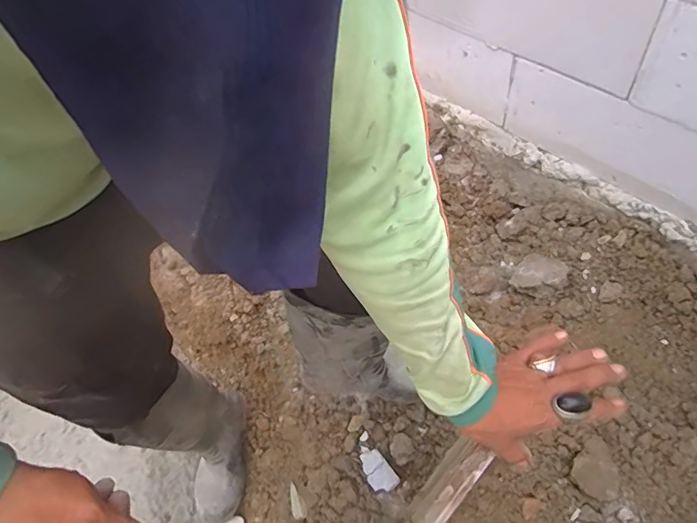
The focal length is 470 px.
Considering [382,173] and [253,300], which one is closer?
[382,173]

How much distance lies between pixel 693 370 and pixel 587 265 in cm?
29.1

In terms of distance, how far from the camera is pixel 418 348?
40.6 cm

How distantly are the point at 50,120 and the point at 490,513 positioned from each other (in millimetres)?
819

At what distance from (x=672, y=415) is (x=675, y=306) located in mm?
216

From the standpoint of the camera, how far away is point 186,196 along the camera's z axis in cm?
21.3

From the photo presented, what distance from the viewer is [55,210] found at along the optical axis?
1.195 ft

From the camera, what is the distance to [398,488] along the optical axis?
83.0 cm

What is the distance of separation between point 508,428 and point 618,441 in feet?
1.763

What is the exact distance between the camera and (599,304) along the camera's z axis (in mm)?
954

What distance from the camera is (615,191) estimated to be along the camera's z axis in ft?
3.312

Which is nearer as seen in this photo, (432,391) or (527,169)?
(432,391)

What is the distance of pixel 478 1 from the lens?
3.253ft

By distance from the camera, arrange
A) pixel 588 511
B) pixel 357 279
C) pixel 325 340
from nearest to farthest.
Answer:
pixel 357 279 → pixel 325 340 → pixel 588 511

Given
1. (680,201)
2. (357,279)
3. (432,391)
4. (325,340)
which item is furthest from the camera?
(680,201)

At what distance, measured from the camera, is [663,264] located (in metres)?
0.942

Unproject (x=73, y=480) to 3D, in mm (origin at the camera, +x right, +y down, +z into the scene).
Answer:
(-212, 170, 388)

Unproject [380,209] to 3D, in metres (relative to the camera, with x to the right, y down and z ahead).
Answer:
(0.022, -0.036, 0.323)

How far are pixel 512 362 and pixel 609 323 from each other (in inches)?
22.58

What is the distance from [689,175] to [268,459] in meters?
1.040

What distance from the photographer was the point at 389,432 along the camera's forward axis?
89.3 centimetres

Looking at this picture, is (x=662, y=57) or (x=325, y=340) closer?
(x=325, y=340)

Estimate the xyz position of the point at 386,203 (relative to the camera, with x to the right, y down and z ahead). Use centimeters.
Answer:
(2.6, -3.9, 32.2)
